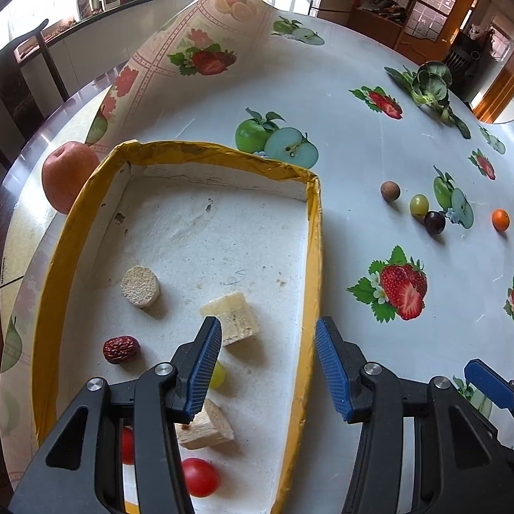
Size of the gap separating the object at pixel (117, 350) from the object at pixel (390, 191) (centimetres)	26.0
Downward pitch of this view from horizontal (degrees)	68
